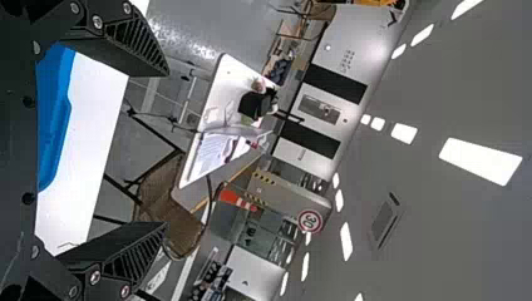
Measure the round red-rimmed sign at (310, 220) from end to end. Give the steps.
Real size ~ 42.4 cm
Endpoints: (310, 210), (310, 232)
Apparent size = 232 - 210 = 22 px
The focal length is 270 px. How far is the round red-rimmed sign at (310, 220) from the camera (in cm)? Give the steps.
Distance = focal length * real size / apparent size = 270 * 42.4 / 22 = 520.4 cm
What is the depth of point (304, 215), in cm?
517.0
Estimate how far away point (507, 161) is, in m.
2.24
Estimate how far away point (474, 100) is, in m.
3.08
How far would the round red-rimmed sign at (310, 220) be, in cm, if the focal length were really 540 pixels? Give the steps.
Distance = focal length * real size / apparent size = 540 * 42.4 / 22 = 1040.7 cm
